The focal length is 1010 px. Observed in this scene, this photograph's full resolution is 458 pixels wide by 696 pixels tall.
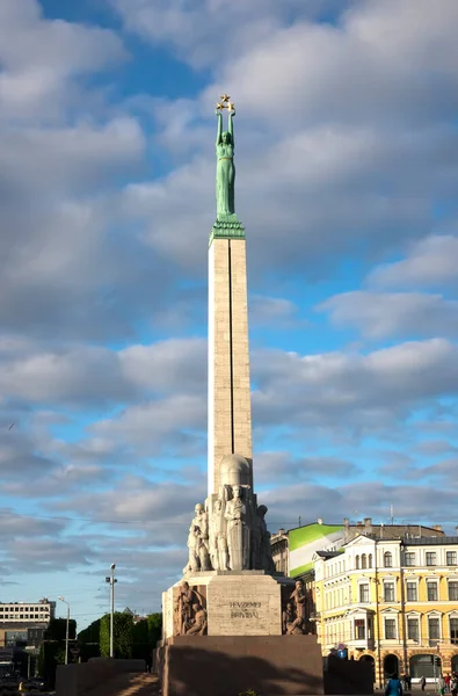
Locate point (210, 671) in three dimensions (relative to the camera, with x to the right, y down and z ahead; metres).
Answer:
(-0.64, 11.06, 34.53)

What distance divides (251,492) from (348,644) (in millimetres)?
43019

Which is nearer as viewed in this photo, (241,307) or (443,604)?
(241,307)

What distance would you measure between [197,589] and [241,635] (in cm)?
228

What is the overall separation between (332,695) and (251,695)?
214 inches

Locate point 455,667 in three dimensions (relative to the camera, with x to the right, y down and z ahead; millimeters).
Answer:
(16388, 23153, 73062)

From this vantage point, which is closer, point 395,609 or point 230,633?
point 230,633

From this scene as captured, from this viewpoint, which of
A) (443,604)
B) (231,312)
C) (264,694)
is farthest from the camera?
(443,604)

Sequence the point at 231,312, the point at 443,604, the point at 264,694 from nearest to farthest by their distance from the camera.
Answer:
the point at 264,694, the point at 231,312, the point at 443,604

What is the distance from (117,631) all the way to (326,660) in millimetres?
41649

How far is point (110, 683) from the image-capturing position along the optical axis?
124 feet

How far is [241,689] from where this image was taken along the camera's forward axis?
34344mm

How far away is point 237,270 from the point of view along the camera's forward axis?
4253cm

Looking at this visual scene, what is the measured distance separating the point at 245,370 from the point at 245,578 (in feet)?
28.5

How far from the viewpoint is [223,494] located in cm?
3853

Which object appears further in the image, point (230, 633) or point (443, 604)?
point (443, 604)

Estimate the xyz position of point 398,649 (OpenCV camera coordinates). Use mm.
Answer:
(12511, 22237, 74500)

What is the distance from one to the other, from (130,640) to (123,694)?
4354cm

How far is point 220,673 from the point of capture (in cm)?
3453

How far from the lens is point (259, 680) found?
114ft

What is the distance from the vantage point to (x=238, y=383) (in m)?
41.1

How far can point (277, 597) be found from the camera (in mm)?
36812

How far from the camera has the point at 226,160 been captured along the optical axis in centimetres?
4478
